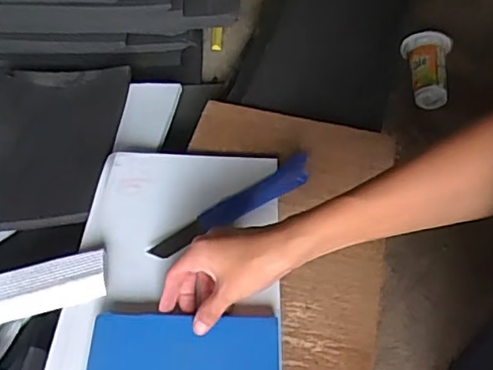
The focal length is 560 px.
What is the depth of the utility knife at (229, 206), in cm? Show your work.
Opposite edges: (155, 257), (307, 157)
Actual size across the view ≈ 18.0 cm
Size in the image = √((307 − 155)² + (257 − 157)²) = 182 px
Depth = focal length × actual size ÷ size in the image = 560 × 18.0 ÷ 182 = 55.4 cm
